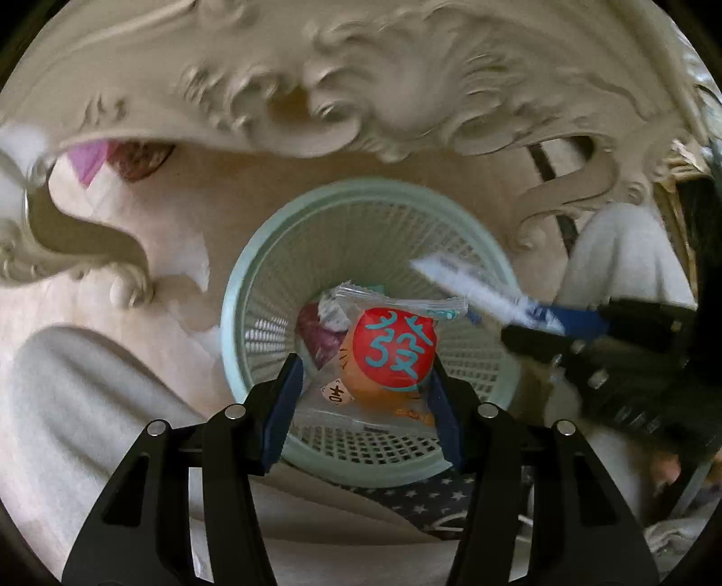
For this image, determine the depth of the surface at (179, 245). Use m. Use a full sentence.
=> From the viewpoint of this photo, the surface at (179, 245) is 0.40 m away.
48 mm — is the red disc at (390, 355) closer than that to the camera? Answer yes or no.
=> no
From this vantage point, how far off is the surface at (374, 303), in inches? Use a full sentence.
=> Seen from the camera, the surface at (374, 303) lies at a depth of 4 in.
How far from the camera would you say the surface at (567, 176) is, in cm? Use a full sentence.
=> Measured from the camera, the surface at (567, 176) is 31 cm away.
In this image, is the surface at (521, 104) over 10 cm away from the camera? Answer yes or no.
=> yes
